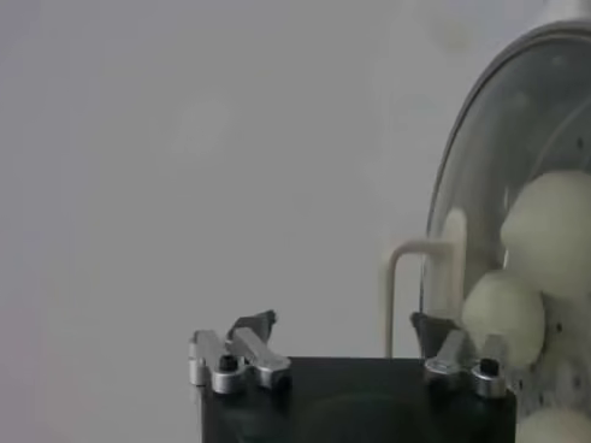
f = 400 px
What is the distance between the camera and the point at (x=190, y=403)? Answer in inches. 21.3 in.
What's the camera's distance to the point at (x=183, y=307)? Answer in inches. 21.5 in.
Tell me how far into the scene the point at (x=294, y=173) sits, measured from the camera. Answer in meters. 0.543 m.
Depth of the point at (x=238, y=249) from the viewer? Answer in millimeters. 546 mm.
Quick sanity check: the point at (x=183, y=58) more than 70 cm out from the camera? No.
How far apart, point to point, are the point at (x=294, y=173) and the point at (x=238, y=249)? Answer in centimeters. 12.7 cm.
